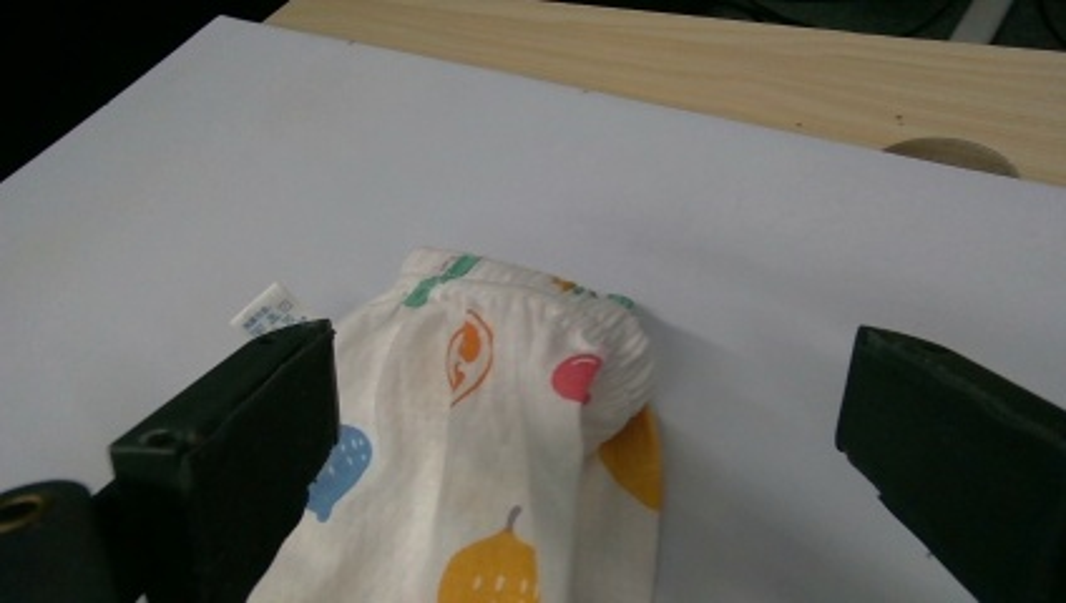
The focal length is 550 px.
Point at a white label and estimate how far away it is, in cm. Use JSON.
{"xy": [270, 310], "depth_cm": 18.6}
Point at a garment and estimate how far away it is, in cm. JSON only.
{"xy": [529, 378], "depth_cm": 12.6}
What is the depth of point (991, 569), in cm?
6.4
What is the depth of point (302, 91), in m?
0.35
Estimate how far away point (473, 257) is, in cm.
17.1
